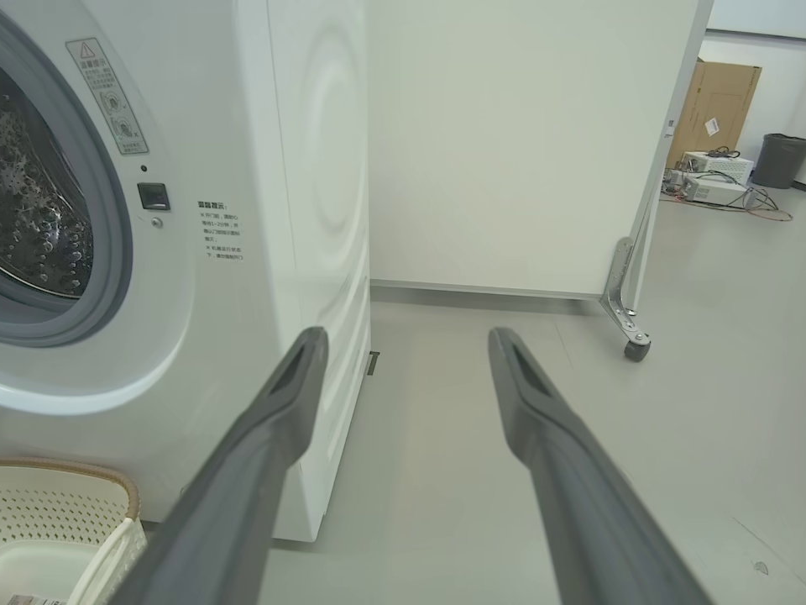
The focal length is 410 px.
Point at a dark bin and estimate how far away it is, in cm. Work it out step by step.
Position in the image: (785, 149)
Edge pixels: (759, 154), (799, 167)
Span in the image = √((799 − 759)² + (167 − 154)²) = 42 px
True span ≈ 29.1 cm
Depth = focal length × true span ÷ span in the image = 410 × 29.1 ÷ 42 = 284.1 cm
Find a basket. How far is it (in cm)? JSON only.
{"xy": [50, 507], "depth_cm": 49.3}
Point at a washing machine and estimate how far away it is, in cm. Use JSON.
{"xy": [113, 194], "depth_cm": 31.3}
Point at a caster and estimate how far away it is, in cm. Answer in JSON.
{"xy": [636, 351], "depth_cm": 88.1}
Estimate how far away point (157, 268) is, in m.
0.340
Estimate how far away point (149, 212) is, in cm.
31.5
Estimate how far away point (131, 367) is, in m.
0.400
